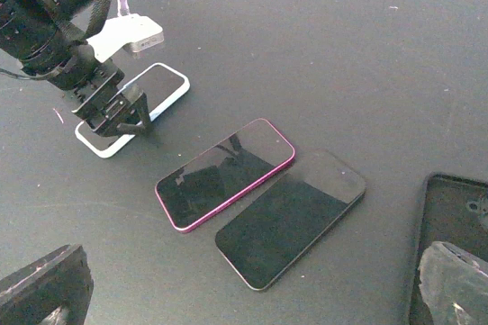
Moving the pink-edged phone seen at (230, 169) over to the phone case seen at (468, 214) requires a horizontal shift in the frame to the right.
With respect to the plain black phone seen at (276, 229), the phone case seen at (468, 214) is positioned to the right in the frame.
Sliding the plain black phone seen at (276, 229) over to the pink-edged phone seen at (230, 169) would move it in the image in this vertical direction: up.
